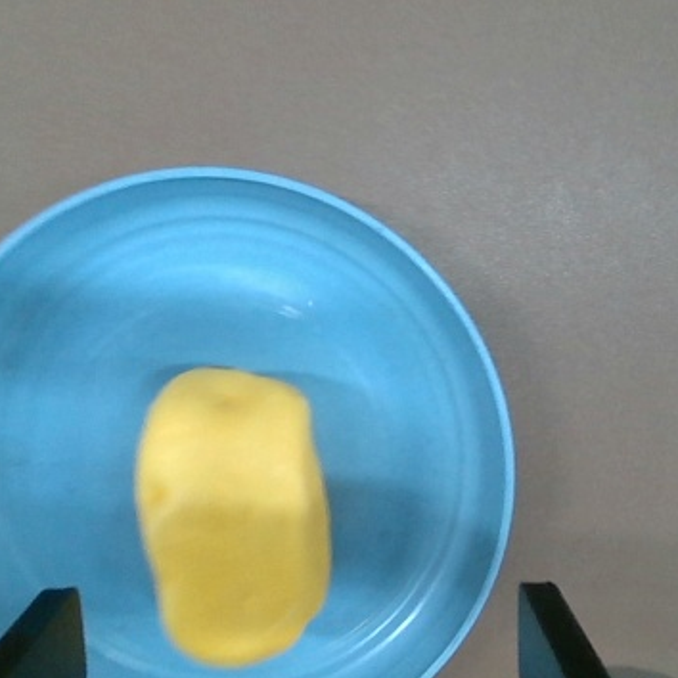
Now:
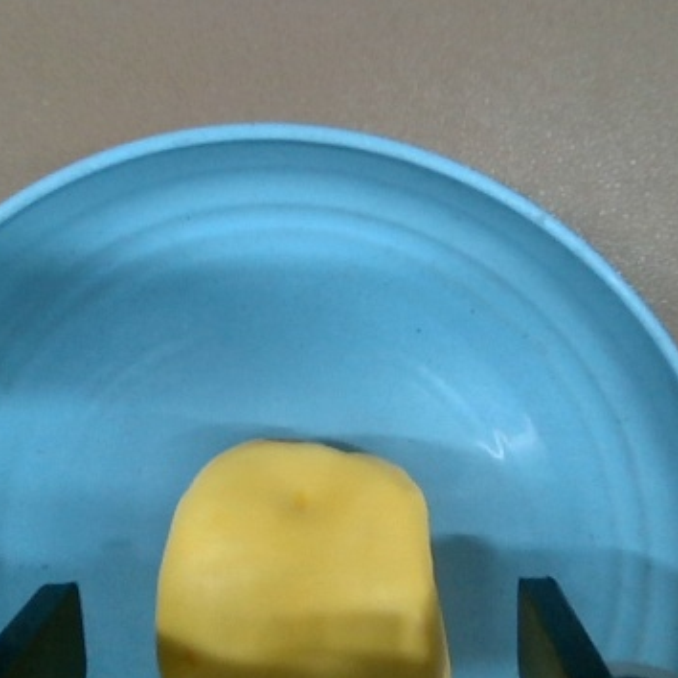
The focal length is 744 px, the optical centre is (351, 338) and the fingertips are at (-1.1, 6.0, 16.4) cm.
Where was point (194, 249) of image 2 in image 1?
[161, 247]
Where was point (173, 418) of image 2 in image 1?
[149, 361]
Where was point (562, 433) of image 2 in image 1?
[407, 370]
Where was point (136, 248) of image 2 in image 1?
[122, 246]
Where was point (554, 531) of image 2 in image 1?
[402, 438]
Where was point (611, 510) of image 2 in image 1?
[438, 421]
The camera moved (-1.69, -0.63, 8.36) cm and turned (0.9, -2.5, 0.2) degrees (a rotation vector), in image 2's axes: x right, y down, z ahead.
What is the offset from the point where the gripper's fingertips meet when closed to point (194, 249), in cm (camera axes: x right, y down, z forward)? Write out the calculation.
Same point in image 1: (161, 247)
Lens distortion: small
Without the rotation = (161, 247) rotated by (-0.9, 2.5, -0.2) degrees = (195, 260)
Disparity in y = 260 - 249 = 11 px
Pixels from centre = 260 - 338 = -78 px
Depth = (focal length * move down - pixels from centre * move ahead) / disparity = (744 * (-0.63) - (-78) * 8.36) / 11 = (-468.72 - (-652.08)) / 11 = 183.36 / 11 = 16.7 cm
Right of the camera = (x - centre x) * depth / focal length = (194 - 351) * 16.7 / 744 = -3.5 cm
Down from the camera = (y - centre y) * depth / focal length = (249 - 338) * 16.7 / 744 = -2.0 cm
Offset = (right, down, depth) - fingertips = (-3.5, -2.0, 16.7) - (-1.1, 6.0, 16.4) = (-2.4, -8.0, 0.3) cm
Would closing now pinch that exact spot? no
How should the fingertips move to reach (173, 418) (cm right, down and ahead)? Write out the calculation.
Same point in image 1: (149, 361)
Lens distortion: small
Without the rotation = (149, 361) rotated by (-0.9, 2.5, -0.2) degrees = (183, 373)
Disparity in y = 373 - 418 = -45 px
Pixels from centre = 373 - 338 = 35 px
Depth = (focal length * move down - pixels from centre * move ahead) / disparity = (744 * (-0.63) - 35 * 8.36) / (-45) = (-468.72 - 292.6) / (-45) = -761.32 / (-45) = 16.9 cm
Right of the camera = (x - centre x) * depth / focal length = (173 - 351) * 16.9 / 744 = -4.0 cm
Down from the camera = (y - centre y) * depth / focal length = (418 - 338) * 16.9 / 744 = 1.8 cm
Offset = (right, down, depth) - fingertips = (-4.0, 1.8, 16.9) - (-1.1, 6.0, 16.4) = (-2.9, -4.2, 0.5) cm
Would closing now pinch that exact spot? no
